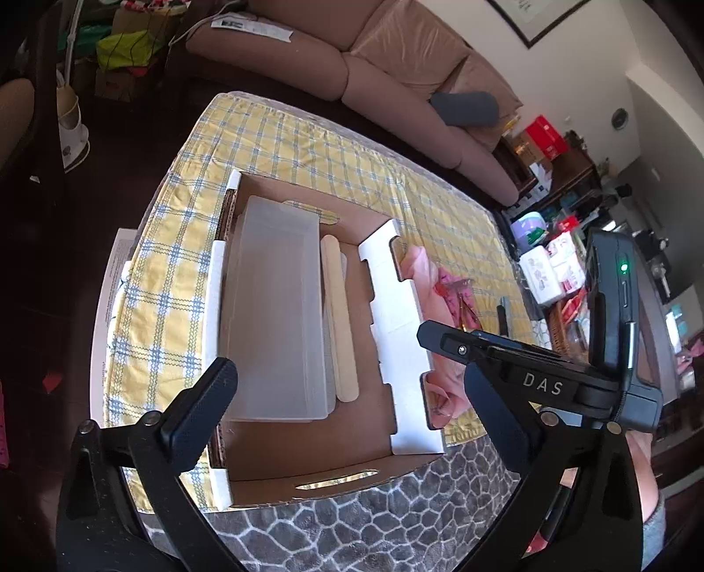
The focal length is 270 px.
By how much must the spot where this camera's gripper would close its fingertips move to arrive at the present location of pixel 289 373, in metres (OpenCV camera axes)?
(-0.040, 0.025, 0.040)

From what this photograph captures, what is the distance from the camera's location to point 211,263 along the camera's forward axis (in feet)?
0.52

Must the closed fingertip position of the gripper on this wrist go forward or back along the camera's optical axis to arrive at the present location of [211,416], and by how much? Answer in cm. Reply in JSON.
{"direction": "back", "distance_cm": 5.1}

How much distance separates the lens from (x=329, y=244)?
28.5cm

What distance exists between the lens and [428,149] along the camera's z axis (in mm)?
1009

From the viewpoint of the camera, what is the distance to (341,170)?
0.39m

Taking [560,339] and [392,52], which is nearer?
[560,339]

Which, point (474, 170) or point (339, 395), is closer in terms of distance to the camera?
point (339, 395)

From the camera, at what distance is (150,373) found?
0.492 ft

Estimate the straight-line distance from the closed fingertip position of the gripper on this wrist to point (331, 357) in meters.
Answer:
0.11

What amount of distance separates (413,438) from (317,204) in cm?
23.7

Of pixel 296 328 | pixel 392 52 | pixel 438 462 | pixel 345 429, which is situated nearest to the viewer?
pixel 296 328

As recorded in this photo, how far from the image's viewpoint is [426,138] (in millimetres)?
965

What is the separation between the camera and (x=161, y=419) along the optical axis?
2.36 inches

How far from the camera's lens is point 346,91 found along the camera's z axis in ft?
2.56

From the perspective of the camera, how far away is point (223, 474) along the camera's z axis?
0.340 feet

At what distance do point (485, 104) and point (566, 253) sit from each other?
1.02 m

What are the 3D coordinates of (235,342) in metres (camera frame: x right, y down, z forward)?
(-0.073, 0.037, 0.158)

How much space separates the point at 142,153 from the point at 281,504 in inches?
36.01

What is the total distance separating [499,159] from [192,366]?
77.98 inches

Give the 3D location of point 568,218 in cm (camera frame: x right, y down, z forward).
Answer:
(82.2, -24.4, 75.7)

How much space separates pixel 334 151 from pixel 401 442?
0.42 meters

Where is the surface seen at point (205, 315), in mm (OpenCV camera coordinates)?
(-84, 18, 141)

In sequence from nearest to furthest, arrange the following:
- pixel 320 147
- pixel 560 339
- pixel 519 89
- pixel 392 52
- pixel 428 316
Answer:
pixel 428 316, pixel 320 147, pixel 560 339, pixel 392 52, pixel 519 89

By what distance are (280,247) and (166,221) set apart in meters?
0.12

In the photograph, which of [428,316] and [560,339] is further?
[560,339]

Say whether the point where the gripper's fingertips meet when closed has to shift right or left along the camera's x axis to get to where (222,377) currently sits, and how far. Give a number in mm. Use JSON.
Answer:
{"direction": "left", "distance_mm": 48}
